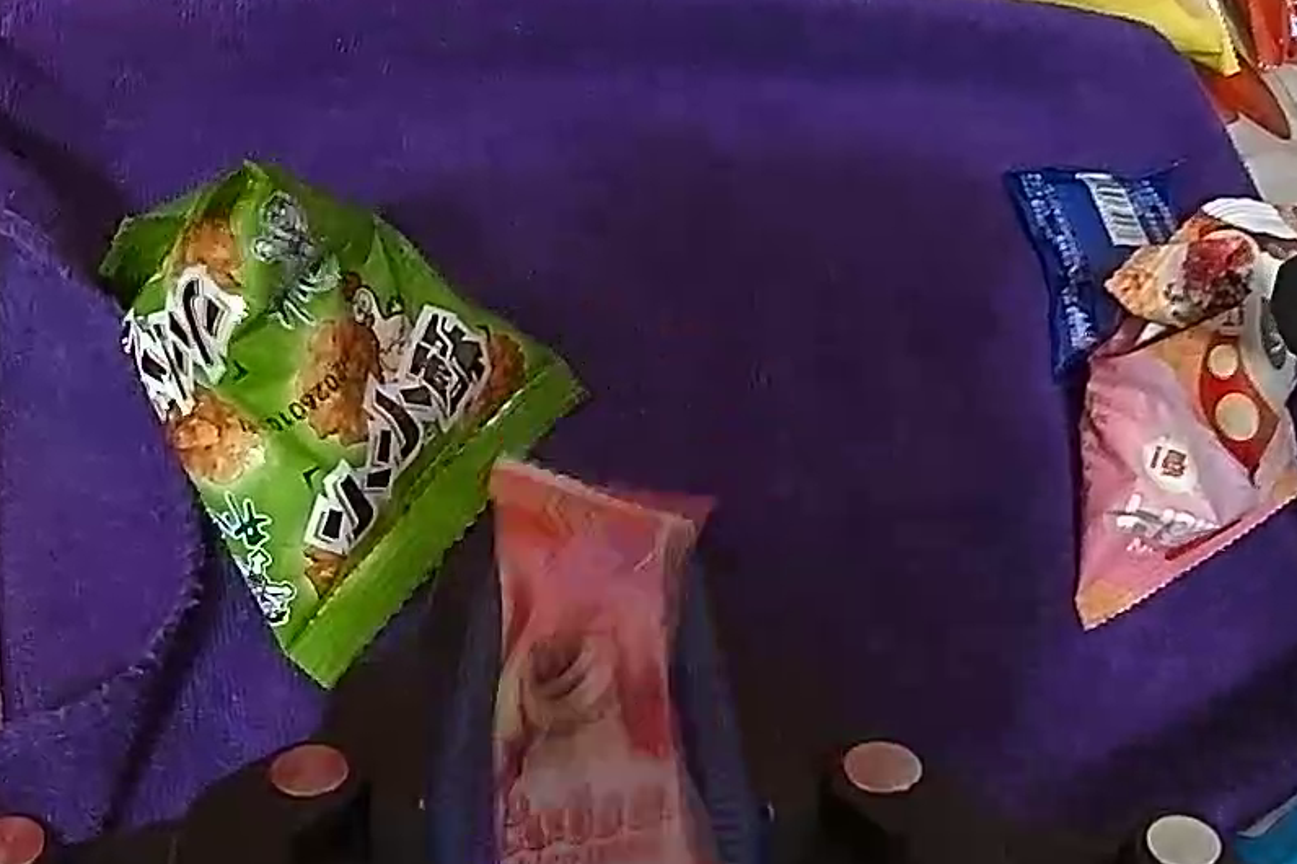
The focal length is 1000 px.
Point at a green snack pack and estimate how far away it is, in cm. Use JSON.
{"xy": [325, 392], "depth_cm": 14.3}
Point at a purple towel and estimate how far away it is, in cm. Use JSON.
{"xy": [773, 171], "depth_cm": 23.3}
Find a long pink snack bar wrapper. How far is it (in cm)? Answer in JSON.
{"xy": [602, 807], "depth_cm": 8.7}
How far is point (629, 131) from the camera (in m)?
0.23
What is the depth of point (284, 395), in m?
0.14
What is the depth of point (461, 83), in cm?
21.1
